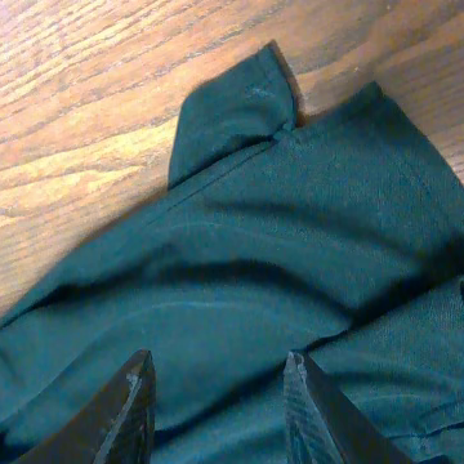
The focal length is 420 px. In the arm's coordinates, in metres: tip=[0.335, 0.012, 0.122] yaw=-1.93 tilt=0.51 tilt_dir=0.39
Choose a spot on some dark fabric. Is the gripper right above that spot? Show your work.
Dark fabric: at (315, 246)
Going straight down, the gripper lands at: (311, 283)
Error right in the image ≈ 0.002 m
Error up in the image ≈ 0.019 m
Image right, in the arm's axes = (cos(yaw), sin(yaw)) = (cos(-1.93), sin(-1.93)) = (-0.352, -0.936)
Image up, in the arm's axes = (-sin(yaw), cos(yaw)) = (0.936, -0.352)
Move = error right × image right + error up × image up = 0.002 × (-0.352, -0.936) + 0.019 × (0.936, -0.352) = (0.017, -0.009) m
Goal = tip + move = (0.335, 0.012) + (0.017, -0.009) = (0.352, 0.003) m
Length of the move = √(0.017² + (-0.009)²) = 0.019 m
Lined up (within 0.02 m)? 0.019 < 0.02, so yes
